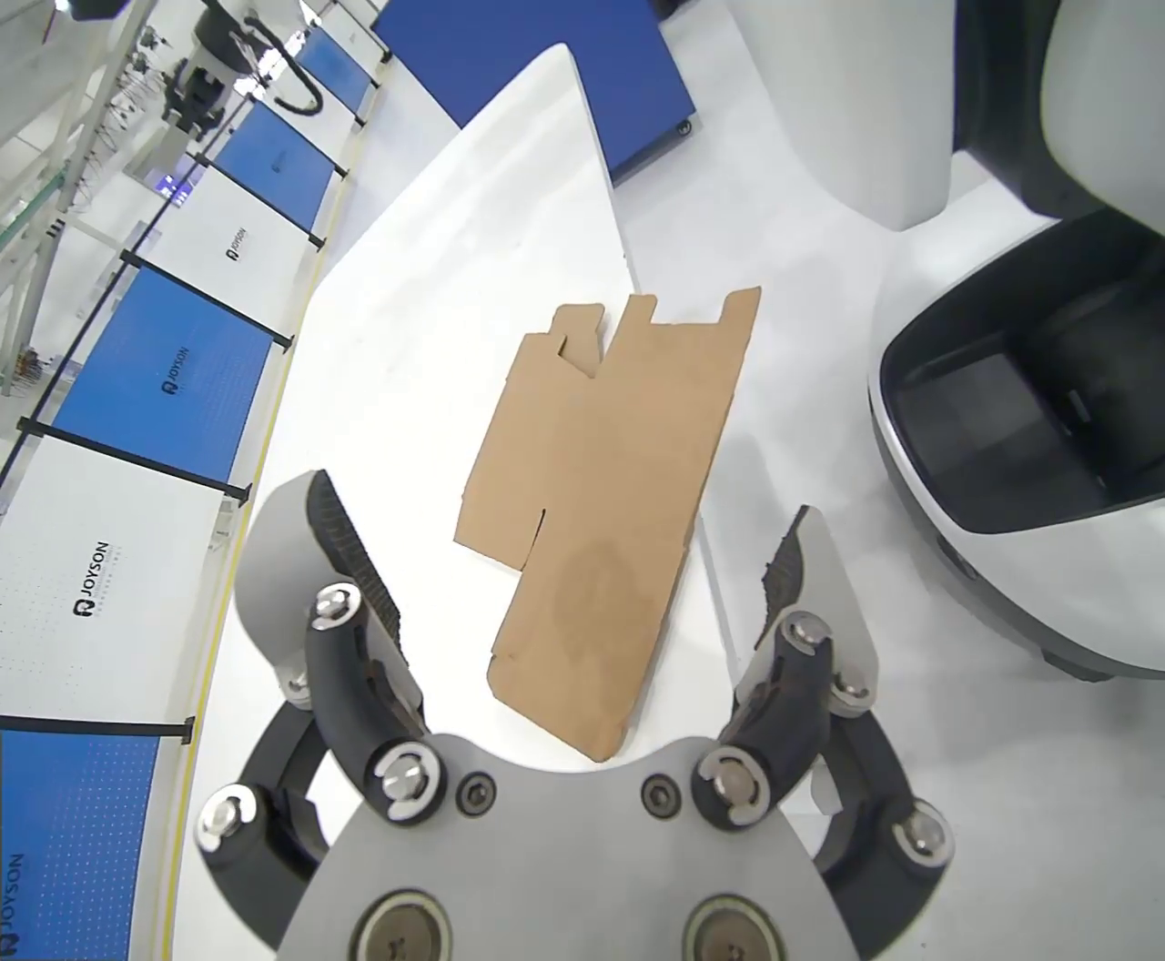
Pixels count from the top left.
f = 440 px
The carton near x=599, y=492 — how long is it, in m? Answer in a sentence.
Measured end to end, the carton near x=599, y=492 is approximately 0.24 m.
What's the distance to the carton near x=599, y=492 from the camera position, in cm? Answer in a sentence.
The carton near x=599, y=492 is at a depth of 23 cm.
